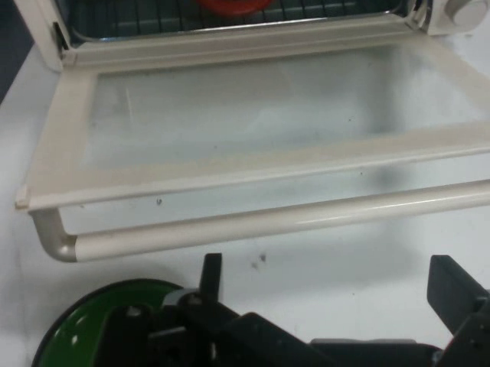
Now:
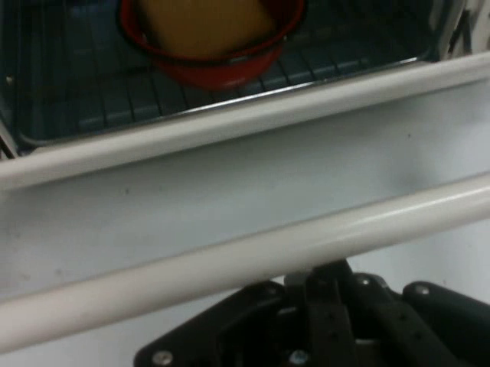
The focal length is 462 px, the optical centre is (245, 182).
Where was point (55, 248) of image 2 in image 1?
[91, 118]
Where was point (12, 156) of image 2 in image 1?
[67, 46]
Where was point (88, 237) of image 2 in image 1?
[115, 113]
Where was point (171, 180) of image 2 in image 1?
[180, 80]
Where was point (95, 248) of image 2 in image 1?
[120, 122]
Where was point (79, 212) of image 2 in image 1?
[109, 94]
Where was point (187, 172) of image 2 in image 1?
[192, 76]
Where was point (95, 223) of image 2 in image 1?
[121, 104]
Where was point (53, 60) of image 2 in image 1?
out of view
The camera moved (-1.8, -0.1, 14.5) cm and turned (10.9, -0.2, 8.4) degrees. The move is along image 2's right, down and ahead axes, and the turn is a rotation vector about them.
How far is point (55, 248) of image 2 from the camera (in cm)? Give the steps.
Match in image 1: (91, 118)
Lens distortion: small
Corrected for the turn = (91, 118) rotated by (-10.9, 0.2, -8.4) degrees = (92, 229)
Disparity in x = 92 - 55 = 37 px
Pixels from centre = 92 - 245 = -153 px
Depth = (focal length * move right - pixels from centre * move ahead) / disparity = (462 * (-1.8) - (-153) * 14.5) / 37 = (-831.6 - (-2218.5)) / 37 = 1386.9 / 37 = 37.5 cm
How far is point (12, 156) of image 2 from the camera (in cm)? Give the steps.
Match in image 1: (67, 46)
Lens distortion: small
Corrected for the turn = (67, 46) rotated by (-10.9, 0.2, -8.4) degrees = (63, 163)
Disparity in x = 63 - 12 = 51 px
Pixels from centre = 63 - 245 = -182 px
Depth = (focal length * move right - pixels from centre * move ahead) / disparity = (462 * (-1.8) - (-182) * 14.5) / 51 = (-831.6 - (-2639)) / 51 = 1807.4 / 51 = 35.4 cm
